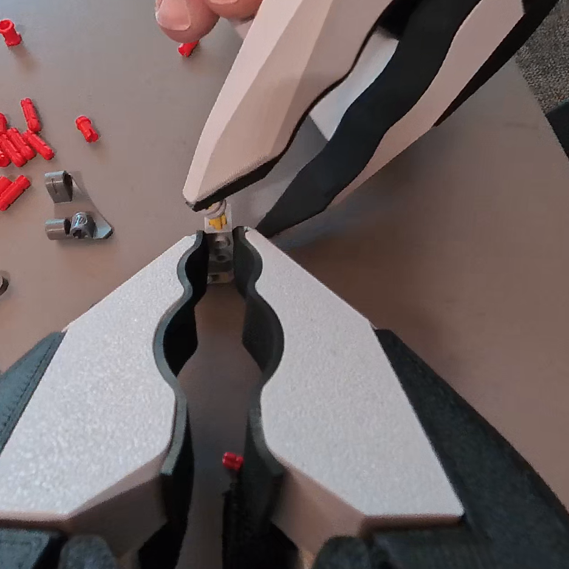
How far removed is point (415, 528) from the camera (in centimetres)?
6.6

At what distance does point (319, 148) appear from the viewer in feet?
0.616

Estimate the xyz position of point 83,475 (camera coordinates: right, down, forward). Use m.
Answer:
(-0.029, 0.027, 0.064)

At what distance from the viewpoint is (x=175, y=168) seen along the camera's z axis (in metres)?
0.183

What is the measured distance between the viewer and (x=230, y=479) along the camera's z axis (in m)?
0.147

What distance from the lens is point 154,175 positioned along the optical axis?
0.181m

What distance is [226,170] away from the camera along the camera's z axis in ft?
0.406

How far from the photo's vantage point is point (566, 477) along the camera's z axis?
0.153 metres

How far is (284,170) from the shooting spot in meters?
0.184

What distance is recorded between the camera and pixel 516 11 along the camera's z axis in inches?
6.09

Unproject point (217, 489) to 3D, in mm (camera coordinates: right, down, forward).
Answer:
(-22, 62, 146)
